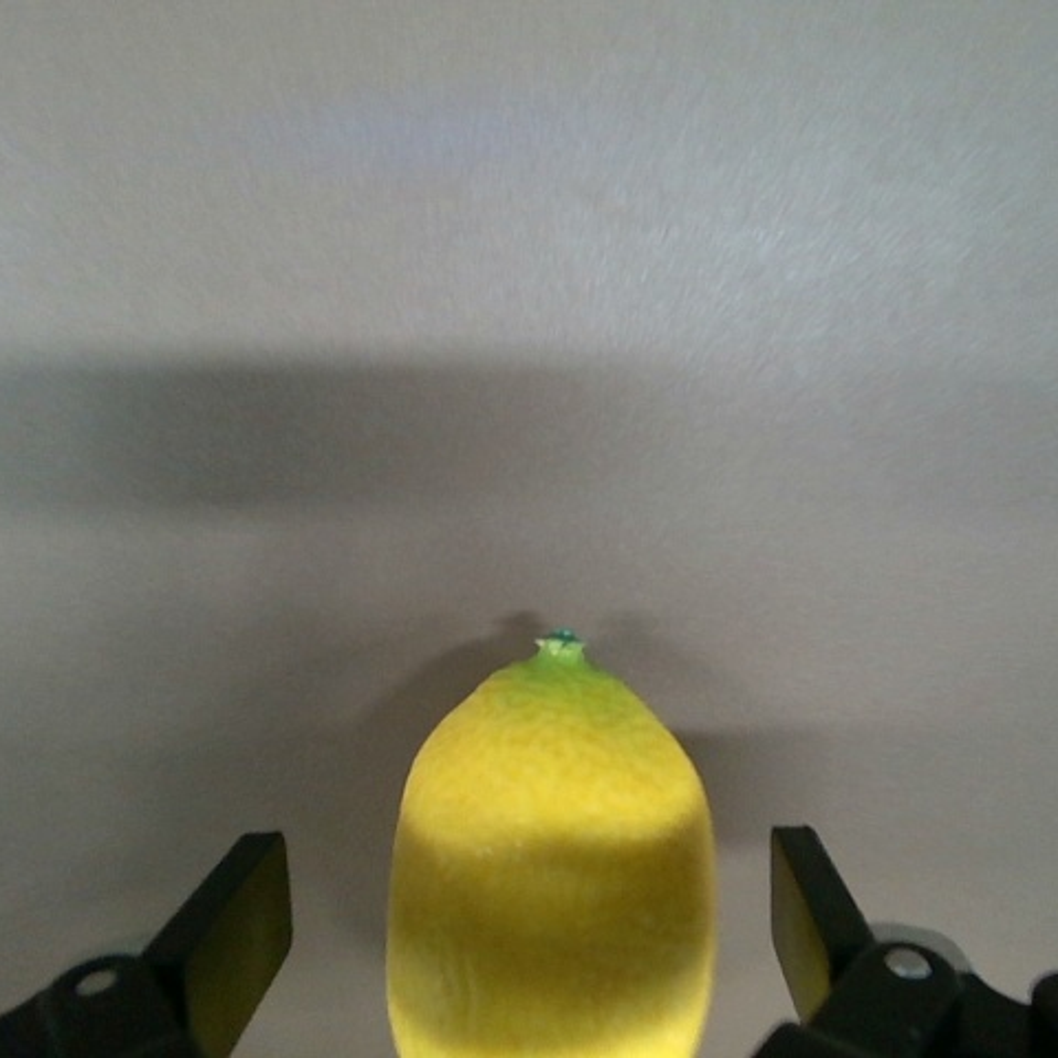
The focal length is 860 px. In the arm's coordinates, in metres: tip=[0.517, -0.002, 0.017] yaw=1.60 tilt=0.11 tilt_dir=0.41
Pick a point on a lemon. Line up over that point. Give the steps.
Lemon: pixel (549, 931)
Spot straight below the gripper: (530, 843)
Error right in the picture ~ 0.003 m
Error up in the picture ~ 0.010 m (measured in the arm's xy plane; from this camera angle, the point appears below the landing spot)
Picture right, in the arm's axes = (cos(yaw), sin(yaw)) = (cos(1.60), sin(1.60)) = (-0.029, 1.000)
Picture up, in the arm's axes = (-sin(yaw), cos(yaw)) = (-1.000, -0.029)
Move = error right * picture right + error up * picture up = 0.003 * (-0.029, 1.000) + 0.010 * (-1.000, -0.029) = (-0.010, 0.003) m
Goal = tip + move = (0.517, -0.002) + (-0.010, 0.003) = (0.507, 0.001) m
Distance to move = sqrt((-0.010)**2 + 0.003**2) = 0.010 m
Already lined up (within 0.02 m)? 0.010 < 0.02, so yes
